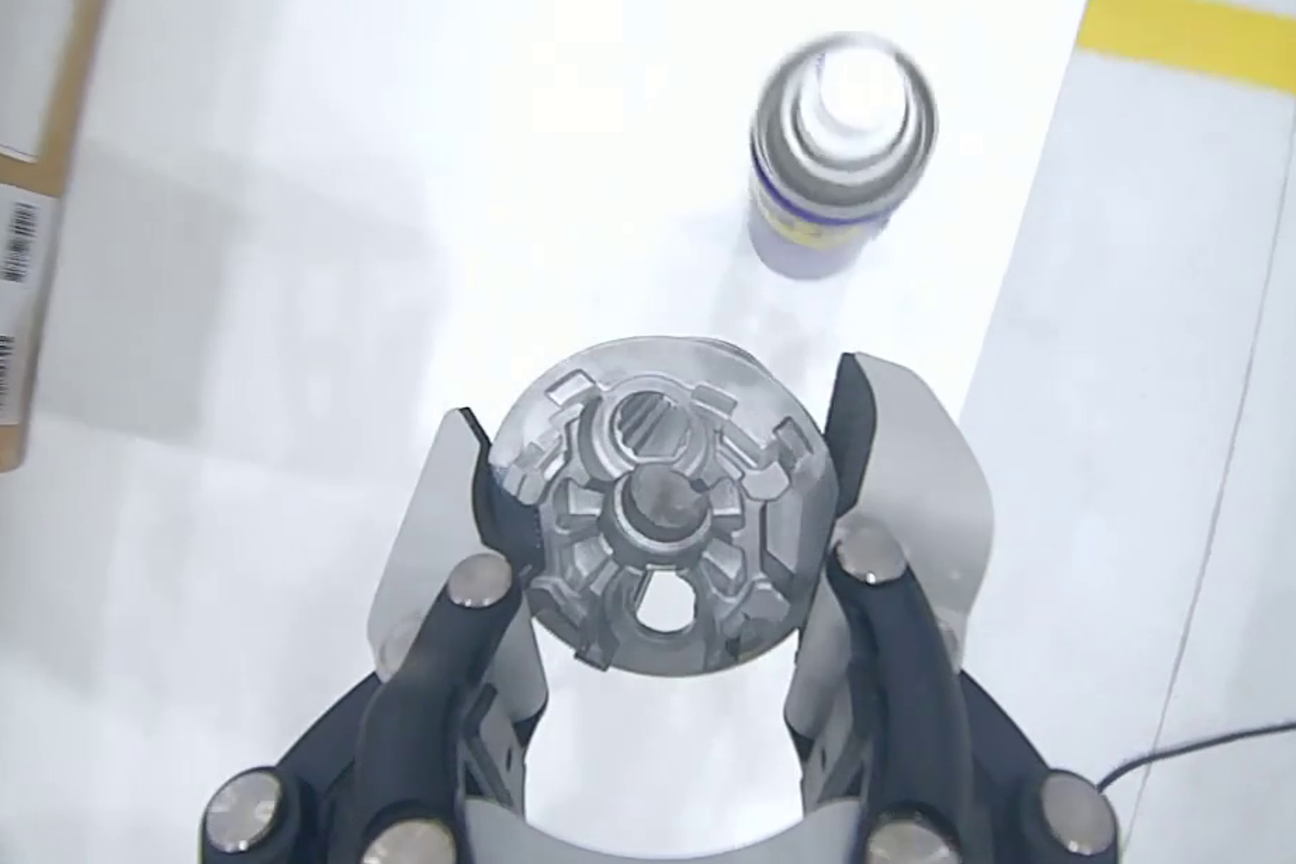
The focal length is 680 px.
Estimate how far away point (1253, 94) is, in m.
0.744
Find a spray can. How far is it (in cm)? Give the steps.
Position in the image: (844, 159)
Edges: (768, 80), (905, 201)
Apparent size = √((905 − 768)² + (201 − 80)²) = 183 px
Actual size ≈ 4.3 cm
Depth = focal length × actual size / apparent size = 680 × 4.3 / 183 = 16.0 cm
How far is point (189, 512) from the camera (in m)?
0.280
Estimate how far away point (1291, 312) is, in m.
0.738
